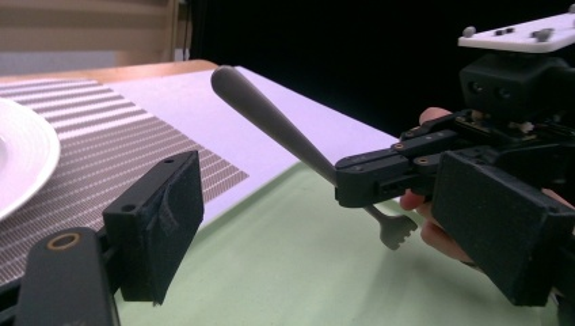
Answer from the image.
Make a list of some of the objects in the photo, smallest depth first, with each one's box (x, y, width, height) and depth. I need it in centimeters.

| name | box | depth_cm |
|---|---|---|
| white plate | [0, 98, 60, 122] | 22.2 |
| green tray | [115, 164, 442, 162] | 23.7 |
| striped woven placemat | [0, 80, 248, 204] | 29.9 |

